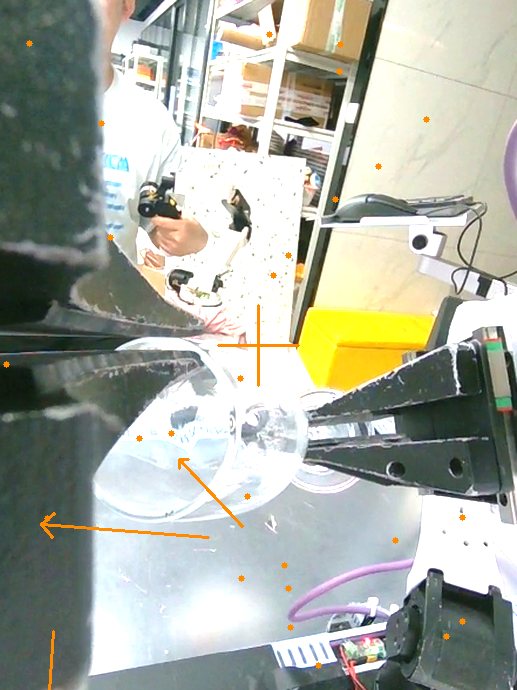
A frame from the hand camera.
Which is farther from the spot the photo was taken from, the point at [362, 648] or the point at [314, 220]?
point at [314, 220]
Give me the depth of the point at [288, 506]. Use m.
0.66
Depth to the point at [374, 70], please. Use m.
2.39
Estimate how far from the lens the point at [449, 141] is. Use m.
2.59
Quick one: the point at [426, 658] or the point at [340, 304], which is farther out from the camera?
point at [340, 304]
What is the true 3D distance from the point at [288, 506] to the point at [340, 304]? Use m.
2.30
